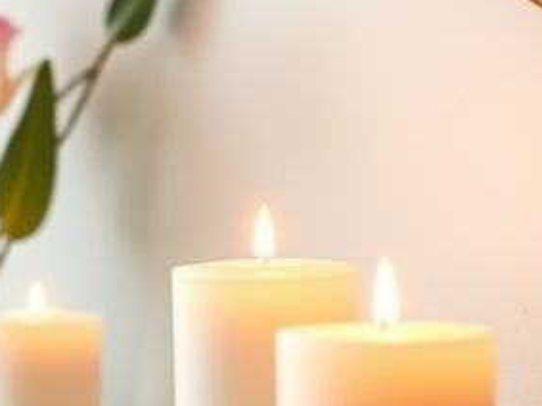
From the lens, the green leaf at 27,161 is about 4.8 ft away.
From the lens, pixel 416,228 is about 4.4 ft away.
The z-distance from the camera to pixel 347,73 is 4.5 ft.
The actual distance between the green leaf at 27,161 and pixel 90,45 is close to 0.2 ft.
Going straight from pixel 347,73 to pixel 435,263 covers 0.3 ft.
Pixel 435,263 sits 4.4 ft from the camera.
